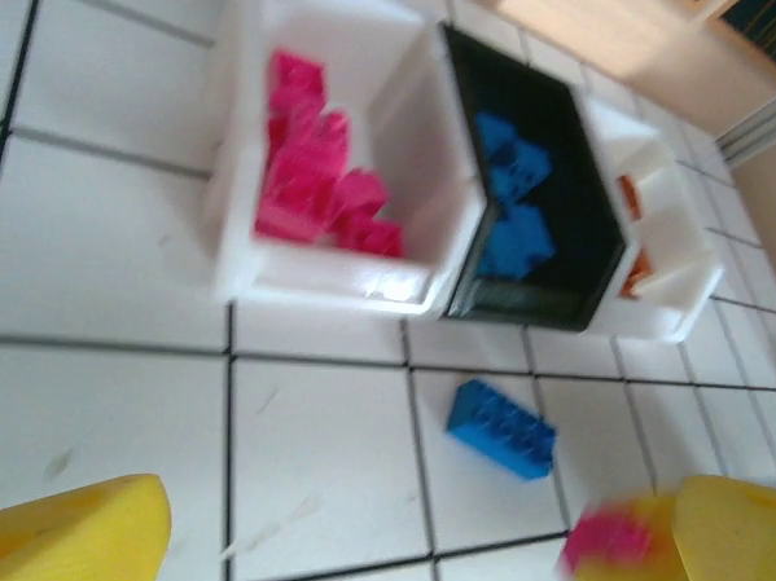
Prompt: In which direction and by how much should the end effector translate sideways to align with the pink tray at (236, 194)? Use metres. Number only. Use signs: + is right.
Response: -0.07

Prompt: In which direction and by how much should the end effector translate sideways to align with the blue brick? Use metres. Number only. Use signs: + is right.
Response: 0.05

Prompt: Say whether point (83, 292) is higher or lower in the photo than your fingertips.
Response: higher

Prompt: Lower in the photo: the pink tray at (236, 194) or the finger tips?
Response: the finger tips

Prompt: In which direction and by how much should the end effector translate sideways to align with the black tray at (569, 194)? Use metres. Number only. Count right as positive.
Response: 0.11

